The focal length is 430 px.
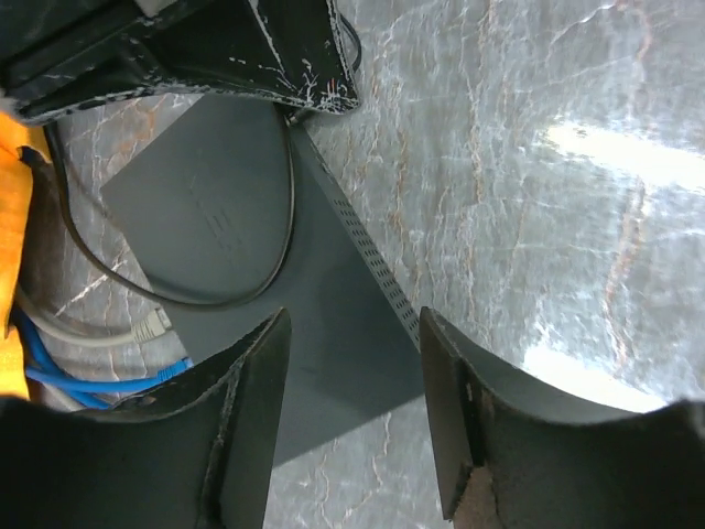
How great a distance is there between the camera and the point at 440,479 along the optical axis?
115mm

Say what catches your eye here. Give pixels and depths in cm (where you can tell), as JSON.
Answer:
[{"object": "marbled table", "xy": [529, 243], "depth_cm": 17.7}, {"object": "switch port", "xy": [372, 256], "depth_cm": 18.5}, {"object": "thin black cord", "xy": [291, 209]}]

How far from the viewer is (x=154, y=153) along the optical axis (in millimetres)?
200

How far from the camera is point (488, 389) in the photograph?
0.082m

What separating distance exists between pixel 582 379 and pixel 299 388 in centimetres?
11.8

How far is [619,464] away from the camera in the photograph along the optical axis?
0.137 feet

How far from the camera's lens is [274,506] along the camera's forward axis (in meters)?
0.225

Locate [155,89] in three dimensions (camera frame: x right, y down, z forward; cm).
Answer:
(-6.3, -5.5, 13.3)

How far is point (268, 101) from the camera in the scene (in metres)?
0.180

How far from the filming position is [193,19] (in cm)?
13.1

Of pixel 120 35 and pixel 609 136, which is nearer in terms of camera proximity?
pixel 120 35

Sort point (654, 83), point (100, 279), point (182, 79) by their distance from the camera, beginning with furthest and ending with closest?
1. point (100, 279)
2. point (654, 83)
3. point (182, 79)

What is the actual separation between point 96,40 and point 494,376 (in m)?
0.128

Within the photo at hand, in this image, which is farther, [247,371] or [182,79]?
[182,79]

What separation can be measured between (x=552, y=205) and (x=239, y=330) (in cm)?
14.3

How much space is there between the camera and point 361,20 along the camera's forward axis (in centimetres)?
19.1

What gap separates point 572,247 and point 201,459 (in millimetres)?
158

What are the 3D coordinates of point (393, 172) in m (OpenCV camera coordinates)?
(0.016, -0.042, 0.192)
